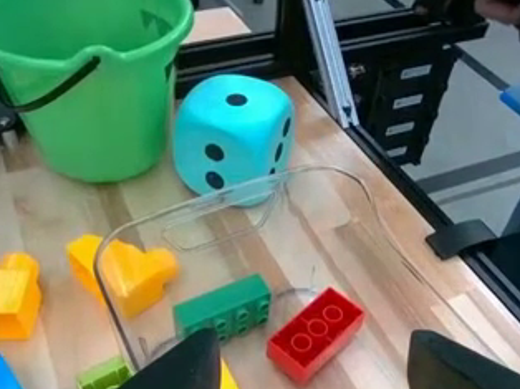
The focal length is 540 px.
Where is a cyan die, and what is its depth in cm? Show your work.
Location: (232, 134)
Opposite edges: (174, 146), (291, 110)
Size in the image = sqrt((291 - 174)**2 + (146 - 110)**2) = 122 px
True size ~ 9.9 cm
Distance = focal length * true size / size in the image = 540 * 9.9 / 122 = 43.8 cm
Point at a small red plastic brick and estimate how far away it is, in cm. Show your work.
Location: (310, 340)
Opposite edges: (279, 368), (351, 301)
Size in the image = sqrt((351 - 279)**2 + (368 - 301)**2) = 98 px
True size ~ 6.9 cm
Distance = focal length * true size / size in the image = 540 * 6.9 / 98 = 38.0 cm
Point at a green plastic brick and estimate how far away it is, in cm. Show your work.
Location: (229, 310)
Opposite edges: (178, 332), (270, 295)
Size in the image = sqrt((270 - 178)**2 + (332 - 295)**2) = 99 px
True size ~ 6.5 cm
Distance = focal length * true size / size in the image = 540 * 6.5 / 99 = 35.5 cm
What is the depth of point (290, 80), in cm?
60.9
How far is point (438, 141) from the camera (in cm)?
199.0
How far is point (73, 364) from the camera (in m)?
0.357
